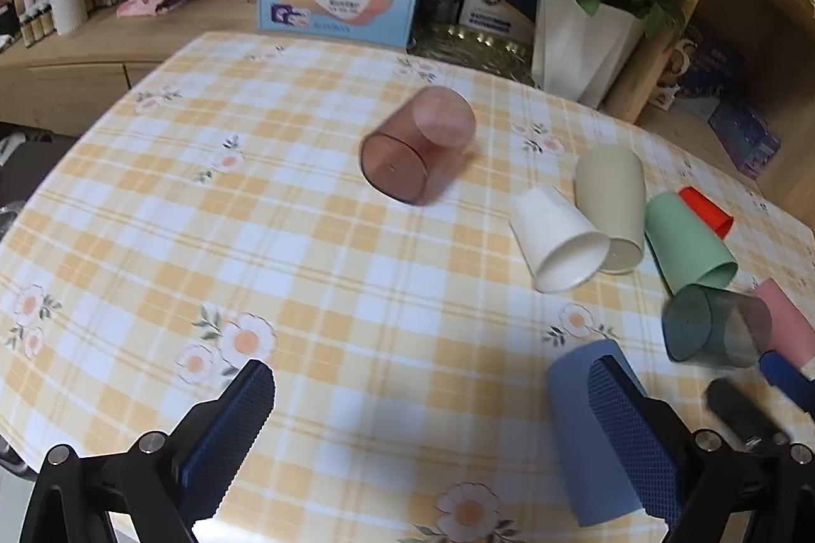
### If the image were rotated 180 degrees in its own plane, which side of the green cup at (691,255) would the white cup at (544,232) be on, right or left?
right

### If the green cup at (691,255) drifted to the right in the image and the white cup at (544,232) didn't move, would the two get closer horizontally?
no

